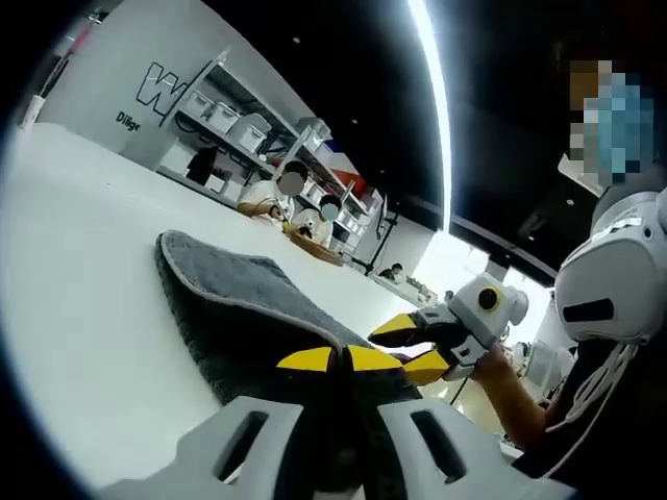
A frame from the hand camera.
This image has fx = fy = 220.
Prompt: distance from camera to the surface at (438, 85)?
Response: 1.56 meters

Prompt: Need to know the nearer one: the surface at (305, 118) or the surface at (322, 174).
Response: The surface at (305, 118)

Prompt: How far into the scene is the surface at (280, 302), counting from the camera?
Response: 0.33 meters

Prompt: Tell me the distance from the camera to the surface at (232, 289).
Response: 0.27 meters

Prompt: How much distance separates the camera from the surface at (282, 99)?
Response: 2.64 meters

Prompt: Can you tell how far the surface at (391, 255) is from the camera?
Response: 5.99 meters

Prompt: Distance, the surface at (232, 289) to the surface at (280, 302)?
Response: 0.08 meters

